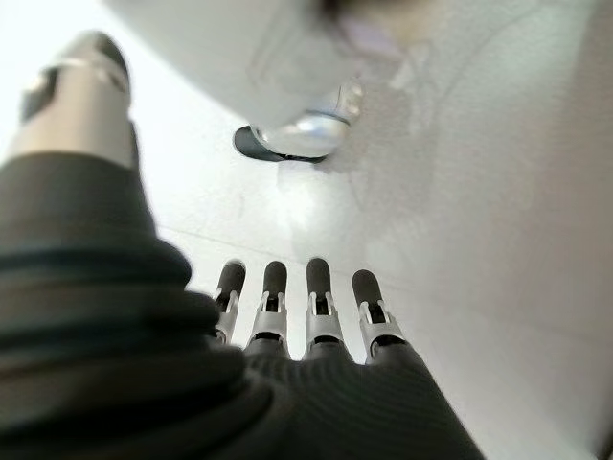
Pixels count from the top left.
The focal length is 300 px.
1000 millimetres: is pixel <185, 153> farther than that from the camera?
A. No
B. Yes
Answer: A. No
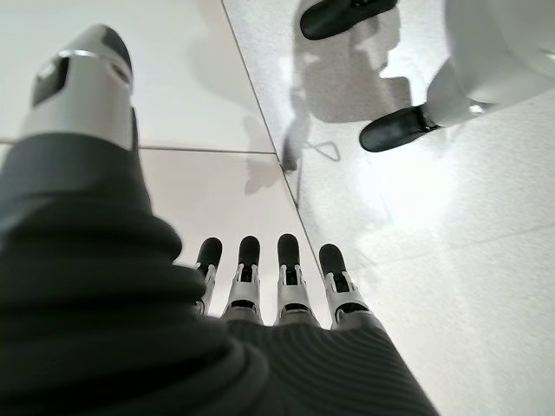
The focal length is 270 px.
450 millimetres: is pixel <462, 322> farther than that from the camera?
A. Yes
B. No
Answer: A. Yes
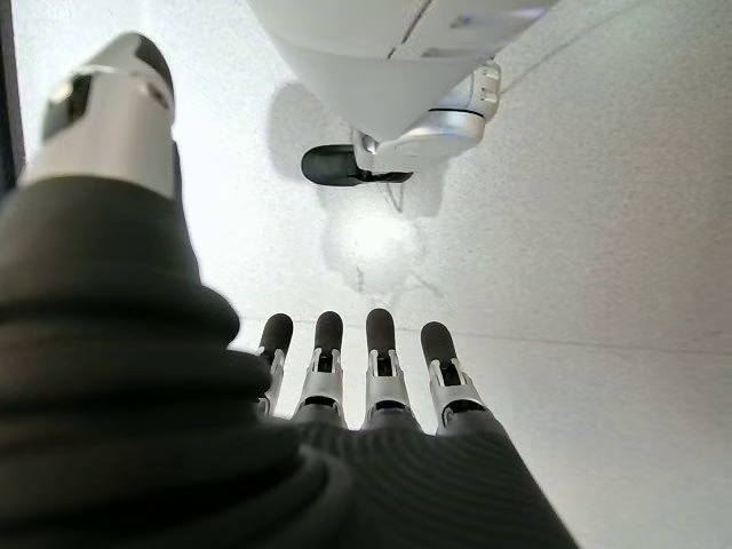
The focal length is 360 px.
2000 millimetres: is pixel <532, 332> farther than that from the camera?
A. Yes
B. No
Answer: B. No
